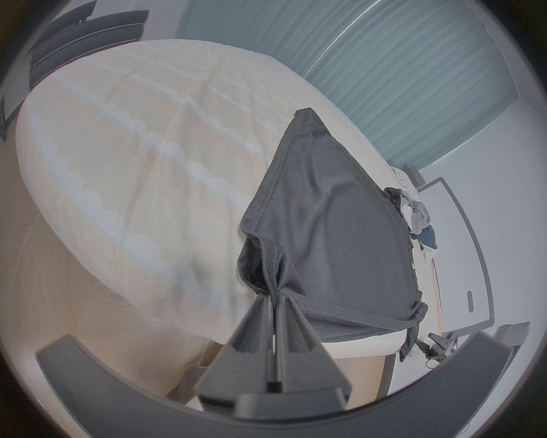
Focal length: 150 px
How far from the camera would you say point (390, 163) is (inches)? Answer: 56.8 in
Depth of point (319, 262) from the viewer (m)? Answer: 0.146 m
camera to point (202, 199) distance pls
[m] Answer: 0.109 m
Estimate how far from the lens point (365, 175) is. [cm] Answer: 35.8 cm
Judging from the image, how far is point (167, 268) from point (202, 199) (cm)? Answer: 5.7 cm
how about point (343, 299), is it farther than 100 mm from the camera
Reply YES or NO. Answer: YES
